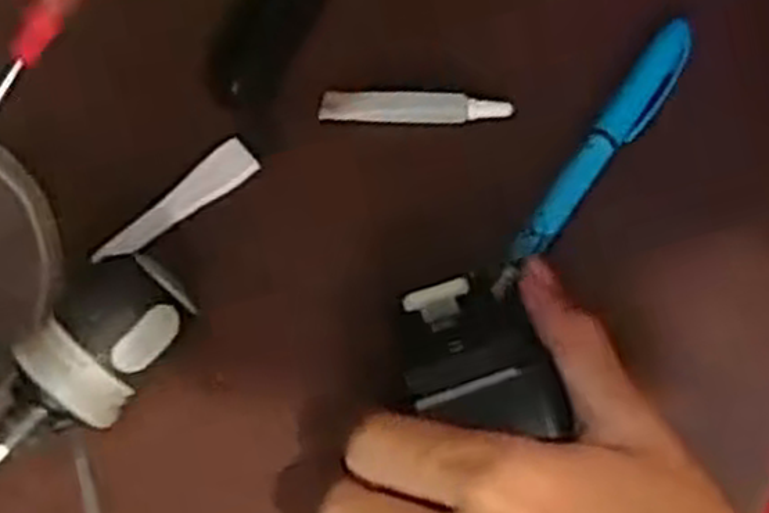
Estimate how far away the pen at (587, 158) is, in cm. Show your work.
Edge pixels: (690, 24), (501, 296)
True size across the view ≈ 11.5 cm
Apparent size = √((690 - 501)² + (296 - 24)²) = 331 px
Focal length ≈ 1030 px
Distance from the camera = focal length · true size / apparent size = 1030 · 11.5 / 331 = 35.8 cm
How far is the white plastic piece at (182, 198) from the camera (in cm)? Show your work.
Edge pixels: (94, 263), (239, 140)
True size across the view ≈ 6.7 cm
Apparent size = √((239 - 94)² + (263 - 140)²) = 190 px
Distance from the camera = focal length · true size / apparent size = 1030 · 6.7 / 190 = 36.3 cm
